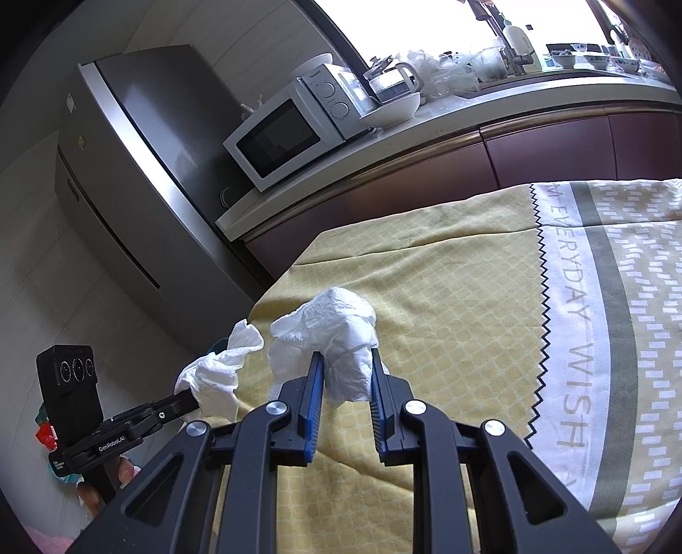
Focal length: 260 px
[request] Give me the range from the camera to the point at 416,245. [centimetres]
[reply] Estimated at 28.6 centimetres.
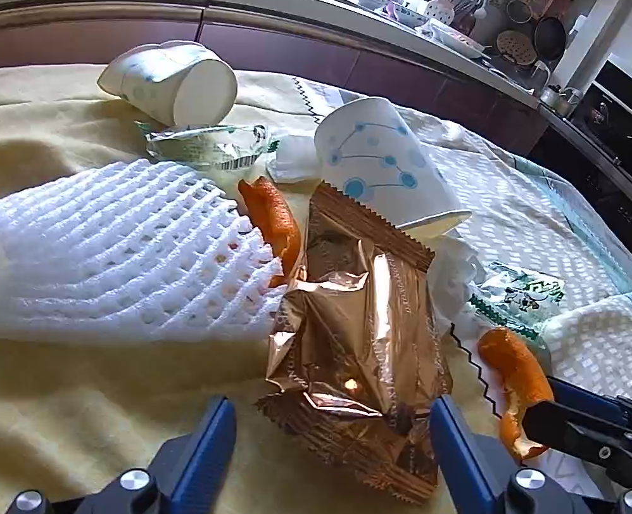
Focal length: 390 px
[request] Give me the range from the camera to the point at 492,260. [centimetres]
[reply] Estimated at 27.0 centimetres.
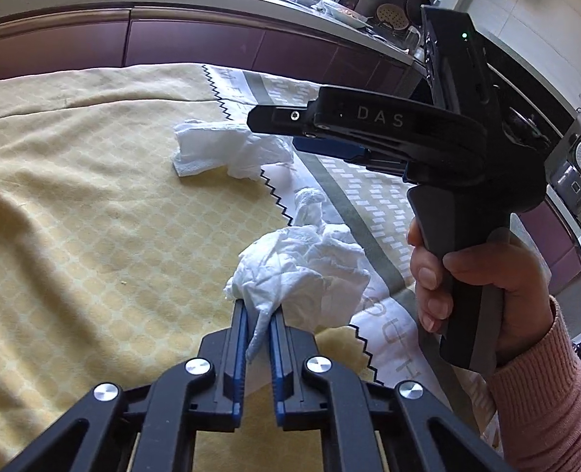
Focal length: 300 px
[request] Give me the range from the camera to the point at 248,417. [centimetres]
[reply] Estimated at 11.6 centimetres.
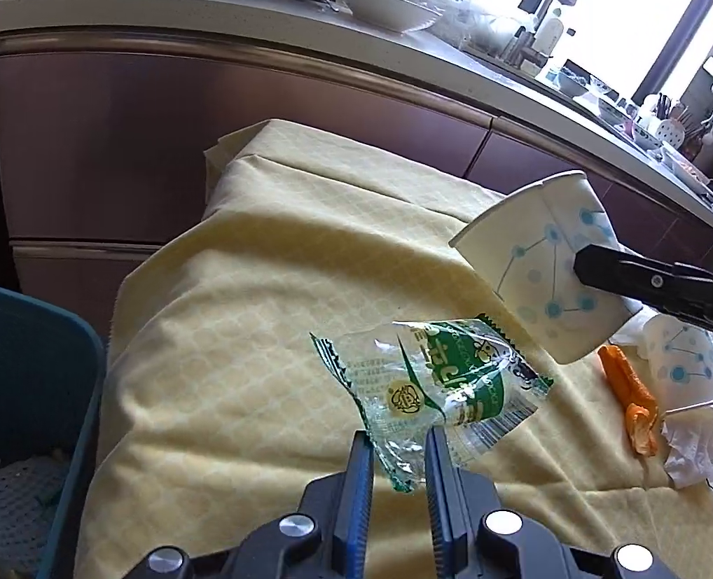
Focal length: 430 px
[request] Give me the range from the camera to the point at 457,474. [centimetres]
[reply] Estimated at 9.3 centimetres.
